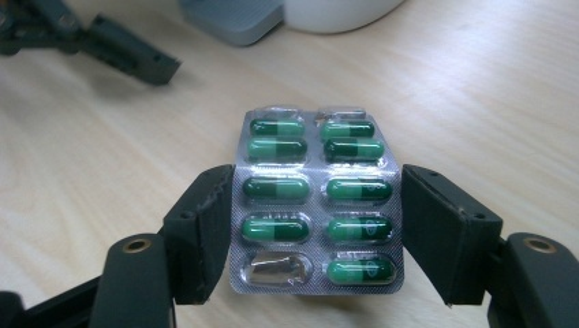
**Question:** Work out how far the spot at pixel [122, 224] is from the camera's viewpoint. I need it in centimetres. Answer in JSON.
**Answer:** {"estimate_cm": 12.2}

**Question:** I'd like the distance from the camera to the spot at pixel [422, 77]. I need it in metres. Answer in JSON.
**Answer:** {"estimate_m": 0.178}

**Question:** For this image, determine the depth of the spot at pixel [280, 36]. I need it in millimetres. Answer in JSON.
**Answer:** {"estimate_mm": 195}

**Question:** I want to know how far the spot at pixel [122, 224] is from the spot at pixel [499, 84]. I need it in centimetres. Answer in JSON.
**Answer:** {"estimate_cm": 21.5}

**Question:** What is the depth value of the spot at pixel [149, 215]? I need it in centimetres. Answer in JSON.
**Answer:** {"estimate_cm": 12.5}

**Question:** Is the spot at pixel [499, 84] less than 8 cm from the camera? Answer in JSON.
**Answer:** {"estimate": false}

